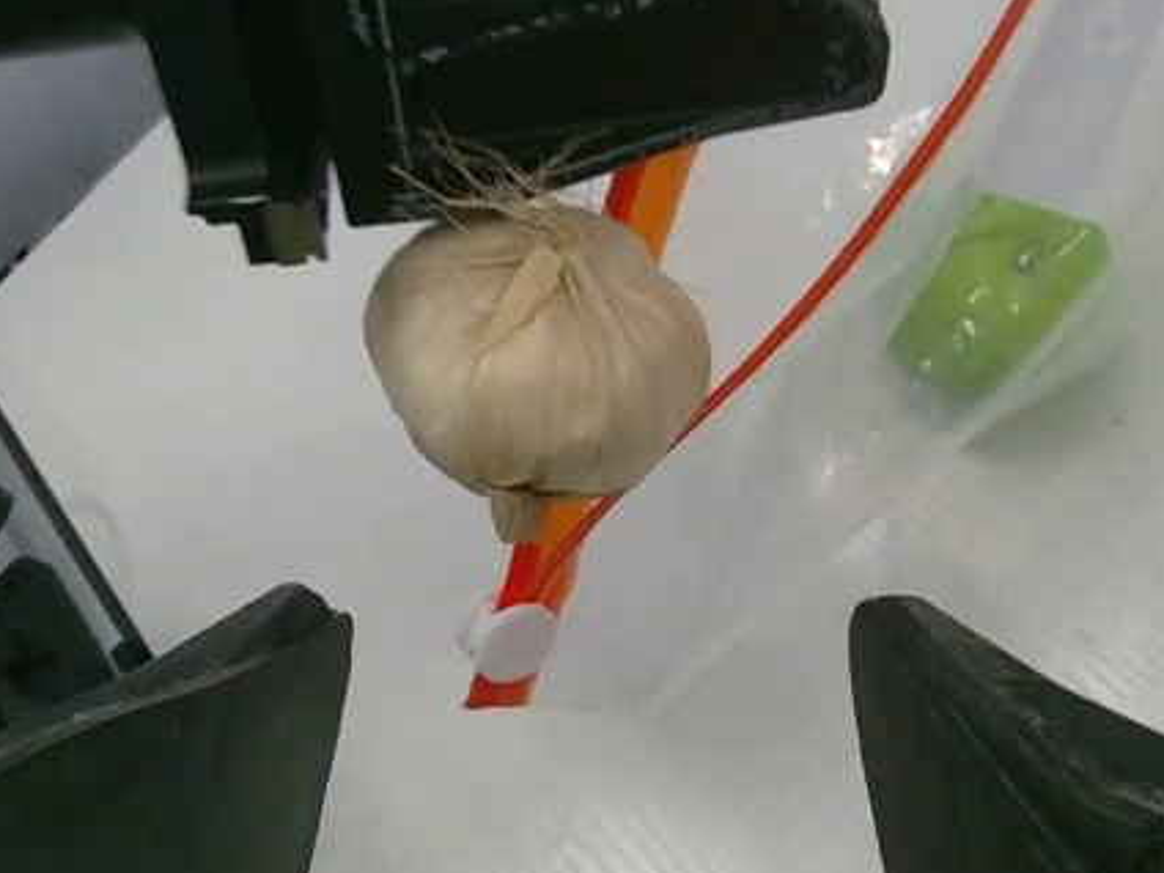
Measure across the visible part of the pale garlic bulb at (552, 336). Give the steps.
True span ≈ 4.7 cm
Edges: (418, 449), (648, 257)
Apparent span = √((648 − 418)² + (449 − 257)²) = 300 px
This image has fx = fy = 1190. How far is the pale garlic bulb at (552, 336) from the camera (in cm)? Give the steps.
Distance = focal length × true span ÷ apparent span = 1190 × 4.7 ÷ 300 = 18.6 cm
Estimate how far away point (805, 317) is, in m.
0.412
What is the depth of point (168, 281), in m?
0.524
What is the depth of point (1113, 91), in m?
0.401
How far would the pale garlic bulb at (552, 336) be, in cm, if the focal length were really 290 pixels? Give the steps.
Distance = focal length × true span ÷ apparent span = 290 × 4.7 ÷ 300 = 4.5 cm
